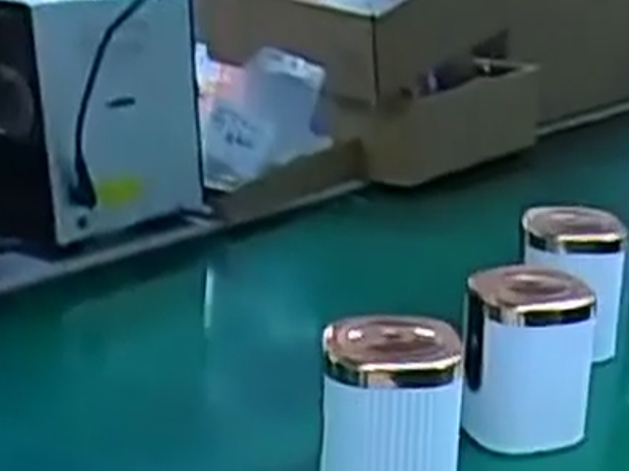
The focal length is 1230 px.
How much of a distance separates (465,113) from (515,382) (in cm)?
50.1

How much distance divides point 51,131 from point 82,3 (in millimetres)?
82

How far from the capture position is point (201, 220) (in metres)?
0.854

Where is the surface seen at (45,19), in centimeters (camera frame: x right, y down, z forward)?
(-14.8, -12.0, 75.1)

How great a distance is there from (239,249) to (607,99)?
506mm

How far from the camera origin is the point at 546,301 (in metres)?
0.522

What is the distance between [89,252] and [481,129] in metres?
0.386

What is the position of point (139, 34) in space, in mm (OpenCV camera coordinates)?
(-104, -122, 805)

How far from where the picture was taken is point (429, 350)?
1.553 feet

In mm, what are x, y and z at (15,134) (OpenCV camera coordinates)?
(-168, -56, 759)

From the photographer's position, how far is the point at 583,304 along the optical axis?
52.1cm

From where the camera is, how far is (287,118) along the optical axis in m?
0.915

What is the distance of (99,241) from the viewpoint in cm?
79.2

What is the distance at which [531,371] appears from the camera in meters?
0.529

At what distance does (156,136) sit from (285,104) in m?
0.119

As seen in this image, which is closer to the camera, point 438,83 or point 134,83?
point 134,83

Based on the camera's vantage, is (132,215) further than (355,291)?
No

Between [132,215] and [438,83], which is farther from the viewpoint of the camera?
[438,83]

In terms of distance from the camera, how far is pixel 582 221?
647mm

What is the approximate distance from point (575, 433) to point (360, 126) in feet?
1.507

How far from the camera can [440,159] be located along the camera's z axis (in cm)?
103.6
